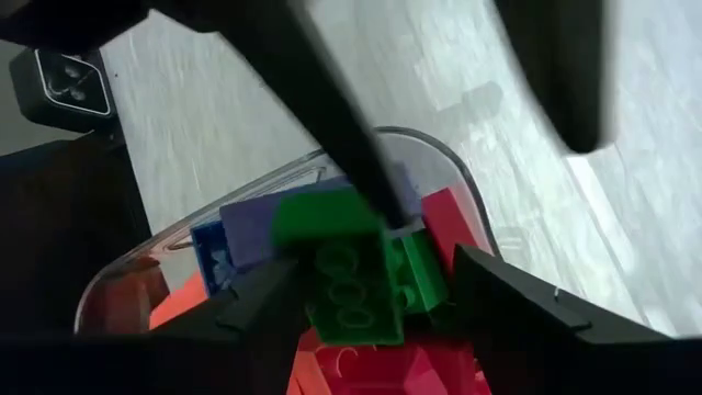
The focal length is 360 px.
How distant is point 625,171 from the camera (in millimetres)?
193

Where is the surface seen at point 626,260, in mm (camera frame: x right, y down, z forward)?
(150, 33, 191)

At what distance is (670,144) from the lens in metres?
0.188

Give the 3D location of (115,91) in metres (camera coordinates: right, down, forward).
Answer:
(-0.186, -0.085, 0.278)

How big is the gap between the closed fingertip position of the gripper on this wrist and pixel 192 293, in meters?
0.089

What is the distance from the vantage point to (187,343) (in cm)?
3.9

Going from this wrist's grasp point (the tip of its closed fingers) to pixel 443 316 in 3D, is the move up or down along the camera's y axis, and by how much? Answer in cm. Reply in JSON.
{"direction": "down", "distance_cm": 2.7}

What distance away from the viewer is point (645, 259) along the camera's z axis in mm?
189

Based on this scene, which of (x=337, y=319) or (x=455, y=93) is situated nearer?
(x=337, y=319)

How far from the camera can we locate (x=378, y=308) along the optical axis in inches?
4.09

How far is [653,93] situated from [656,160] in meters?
0.036

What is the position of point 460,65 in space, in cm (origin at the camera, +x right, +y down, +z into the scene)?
(6.6, -8.1, 21.6)

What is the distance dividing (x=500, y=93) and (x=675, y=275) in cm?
13.4

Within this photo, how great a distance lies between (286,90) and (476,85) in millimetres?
182

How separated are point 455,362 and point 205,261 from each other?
0.338 feet

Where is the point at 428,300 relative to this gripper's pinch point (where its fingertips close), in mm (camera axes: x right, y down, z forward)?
(17, 18, 20)

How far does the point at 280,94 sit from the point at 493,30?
19.8 cm

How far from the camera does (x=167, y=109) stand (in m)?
0.266

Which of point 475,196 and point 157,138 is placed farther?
point 157,138

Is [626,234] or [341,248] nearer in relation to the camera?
[341,248]

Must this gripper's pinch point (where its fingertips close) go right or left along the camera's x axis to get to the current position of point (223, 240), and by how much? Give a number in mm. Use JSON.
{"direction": "left", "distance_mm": 59}

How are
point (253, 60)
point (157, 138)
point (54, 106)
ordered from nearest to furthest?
1. point (253, 60)
2. point (54, 106)
3. point (157, 138)

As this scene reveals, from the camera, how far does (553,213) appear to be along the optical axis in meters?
0.201

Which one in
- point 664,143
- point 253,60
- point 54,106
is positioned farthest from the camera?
point 54,106

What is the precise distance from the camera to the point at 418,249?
0.132 m

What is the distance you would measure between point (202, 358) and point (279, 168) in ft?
0.677

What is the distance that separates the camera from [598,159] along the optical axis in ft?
0.644
